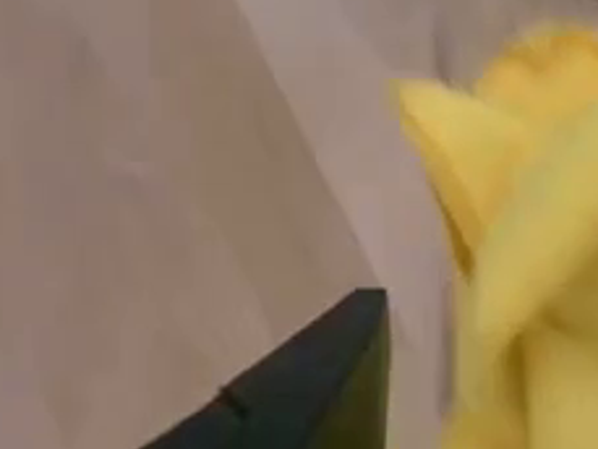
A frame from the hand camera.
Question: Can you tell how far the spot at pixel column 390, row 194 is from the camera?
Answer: 13.8 inches.

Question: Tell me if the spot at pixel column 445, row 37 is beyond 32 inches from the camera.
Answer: No.

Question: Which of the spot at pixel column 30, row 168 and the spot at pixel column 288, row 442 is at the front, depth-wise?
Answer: The spot at pixel column 288, row 442.

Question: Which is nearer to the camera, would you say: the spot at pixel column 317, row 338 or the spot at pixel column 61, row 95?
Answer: The spot at pixel column 317, row 338.

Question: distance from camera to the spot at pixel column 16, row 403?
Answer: 14.5 inches.

